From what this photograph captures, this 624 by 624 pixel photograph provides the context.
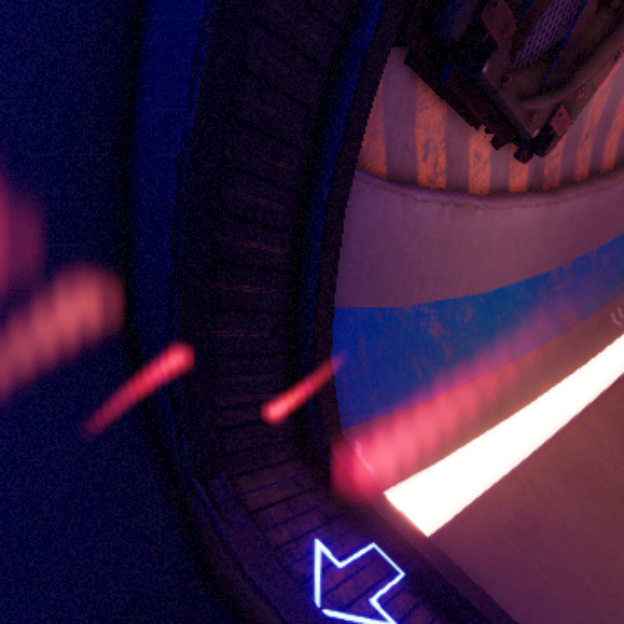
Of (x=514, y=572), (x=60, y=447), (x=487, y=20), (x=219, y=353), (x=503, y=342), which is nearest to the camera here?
(x=60, y=447)

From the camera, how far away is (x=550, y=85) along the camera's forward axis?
33.3 feet

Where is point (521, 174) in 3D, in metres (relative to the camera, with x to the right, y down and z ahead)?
(4.23, -2.72, 13.27)

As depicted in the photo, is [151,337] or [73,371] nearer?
[73,371]

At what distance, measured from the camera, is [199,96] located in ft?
14.4

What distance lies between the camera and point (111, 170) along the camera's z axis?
14.9 ft

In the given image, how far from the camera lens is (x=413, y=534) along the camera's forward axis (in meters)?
5.75

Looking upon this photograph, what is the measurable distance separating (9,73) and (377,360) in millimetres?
6093

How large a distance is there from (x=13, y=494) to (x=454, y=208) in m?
8.38

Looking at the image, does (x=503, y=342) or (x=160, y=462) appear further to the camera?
(x=503, y=342)

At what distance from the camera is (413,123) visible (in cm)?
918

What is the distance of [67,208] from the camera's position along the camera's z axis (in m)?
4.17

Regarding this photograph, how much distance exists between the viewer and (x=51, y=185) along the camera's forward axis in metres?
4.06

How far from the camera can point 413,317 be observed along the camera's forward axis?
9613 mm

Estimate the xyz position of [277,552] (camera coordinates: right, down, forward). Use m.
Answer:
(-0.30, 2.06, 4.72)

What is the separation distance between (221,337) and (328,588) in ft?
7.83

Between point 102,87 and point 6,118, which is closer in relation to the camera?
point 6,118

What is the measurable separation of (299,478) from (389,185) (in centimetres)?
447

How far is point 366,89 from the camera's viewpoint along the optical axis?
6.26 meters

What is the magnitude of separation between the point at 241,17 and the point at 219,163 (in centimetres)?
102

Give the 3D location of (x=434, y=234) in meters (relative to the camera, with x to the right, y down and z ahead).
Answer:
(1.84, -1.13, 9.67)

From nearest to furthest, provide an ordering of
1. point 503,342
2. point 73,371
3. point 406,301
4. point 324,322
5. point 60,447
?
point 60,447
point 73,371
point 324,322
point 406,301
point 503,342

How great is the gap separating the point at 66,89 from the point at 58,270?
1270 millimetres
